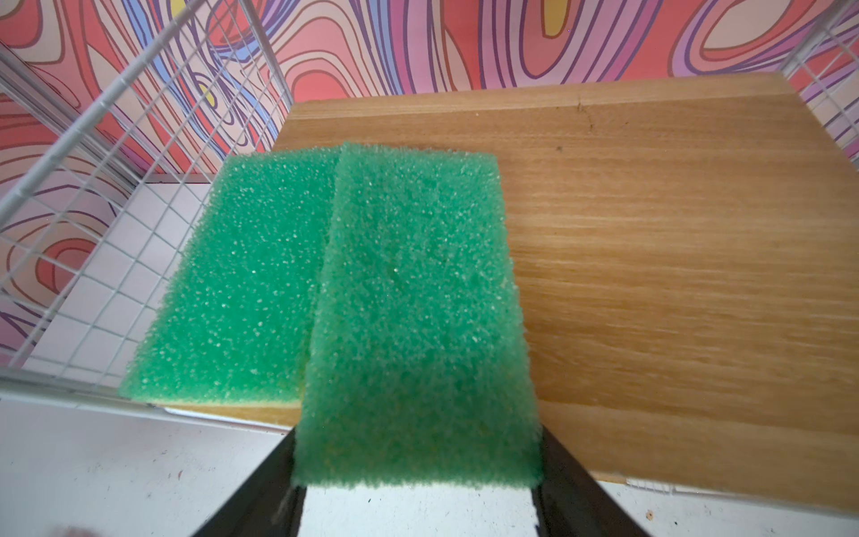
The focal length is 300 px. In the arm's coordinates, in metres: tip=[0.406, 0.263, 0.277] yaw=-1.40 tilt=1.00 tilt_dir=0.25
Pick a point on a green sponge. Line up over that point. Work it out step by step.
Green sponge: pixel (418, 302)
Spot straight below the gripper: (413, 440)
Offset right in the picture ≈ 0.005 m
Offset up in the picture ≈ 0.038 m
Picture right, in the arm's axes = (cos(yaw), sin(yaw)) = (cos(-1.40), sin(-1.40)) = (0.170, -0.985)
Picture up, in the arm's axes = (-sin(yaw), cos(yaw)) = (0.985, 0.170)
Move = offset right · picture right + offset up · picture up = 0.005 · (0.170, -0.985) + 0.038 · (0.985, 0.170) = (0.038, 0.002) m
Goal = tip + move = (0.406, 0.263) + (0.038, 0.002) = (0.444, 0.265) m
Distance to move = √(0.038² + 0.002²) = 0.038 m
Already lined up (within 0.02 m)? 0.038 ≥ 0.02, so no
